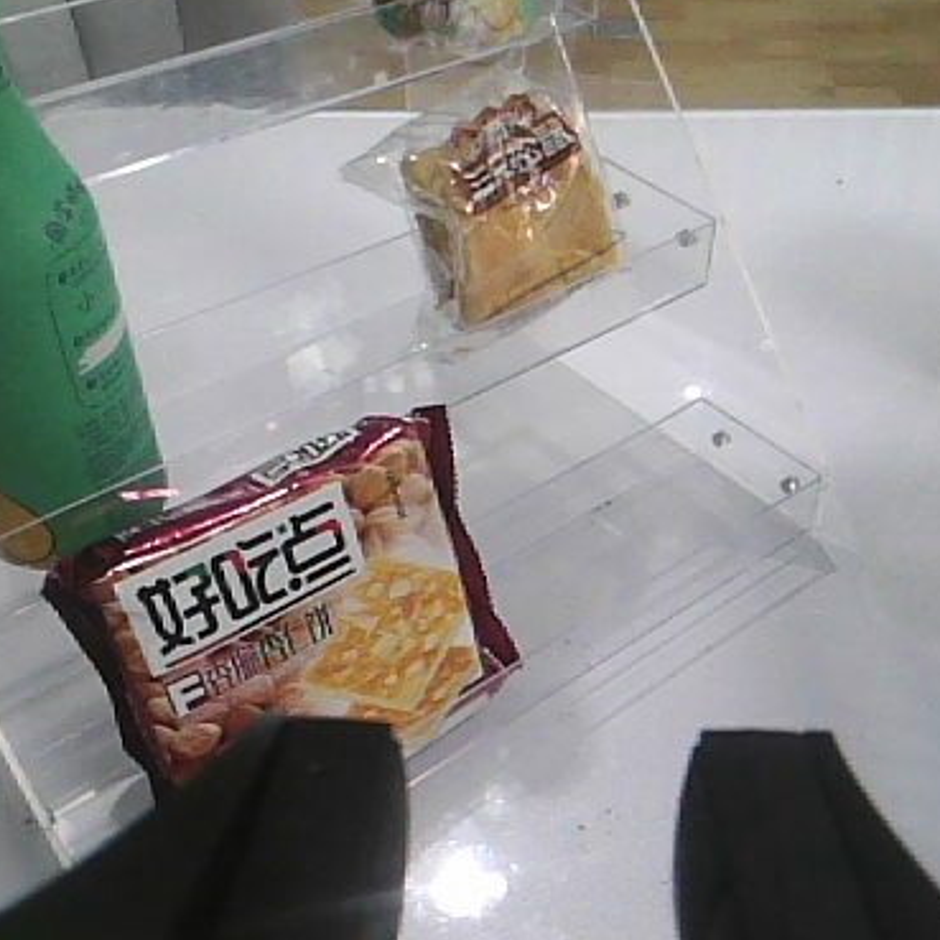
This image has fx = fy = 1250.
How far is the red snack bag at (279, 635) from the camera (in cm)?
43.4
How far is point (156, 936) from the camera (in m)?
0.079
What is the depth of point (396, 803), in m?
0.105
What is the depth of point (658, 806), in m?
0.467
